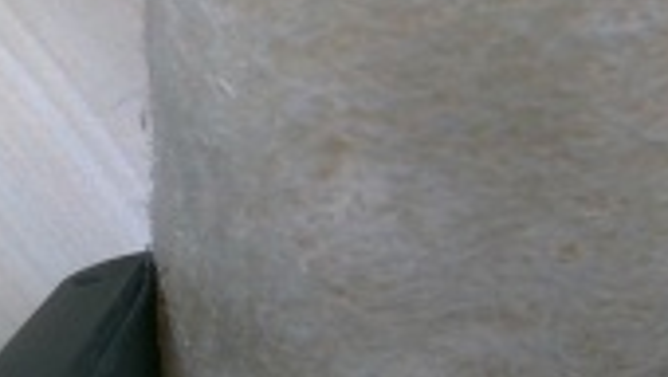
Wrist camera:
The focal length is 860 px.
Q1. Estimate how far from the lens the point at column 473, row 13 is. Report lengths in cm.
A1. ~6.3 centimetres

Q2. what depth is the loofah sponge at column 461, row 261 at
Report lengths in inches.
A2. ~2.7 inches

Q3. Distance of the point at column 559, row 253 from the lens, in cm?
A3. ~6.8 centimetres

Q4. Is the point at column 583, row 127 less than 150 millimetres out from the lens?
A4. yes

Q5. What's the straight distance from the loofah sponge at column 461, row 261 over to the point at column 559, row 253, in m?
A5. ~0.008 metres

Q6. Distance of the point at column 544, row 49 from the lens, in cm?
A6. ~6.3 centimetres

